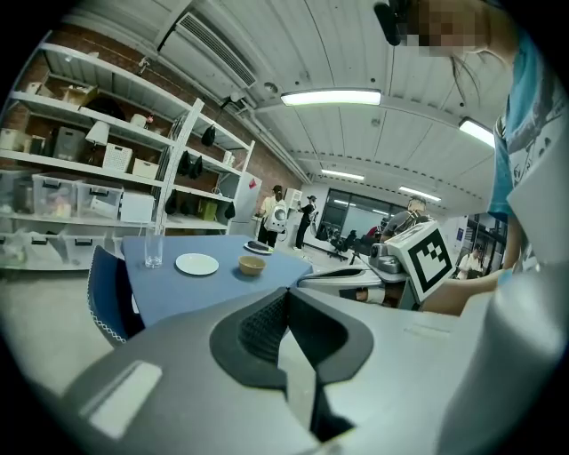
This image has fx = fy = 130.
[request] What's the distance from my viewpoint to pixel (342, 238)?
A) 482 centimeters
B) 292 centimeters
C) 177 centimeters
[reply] A
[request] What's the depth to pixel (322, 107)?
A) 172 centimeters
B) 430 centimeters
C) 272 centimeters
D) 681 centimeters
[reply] A
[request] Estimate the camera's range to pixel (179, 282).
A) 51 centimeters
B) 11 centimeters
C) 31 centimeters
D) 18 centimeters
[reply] C
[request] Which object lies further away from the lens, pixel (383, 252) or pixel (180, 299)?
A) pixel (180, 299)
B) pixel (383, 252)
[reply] A
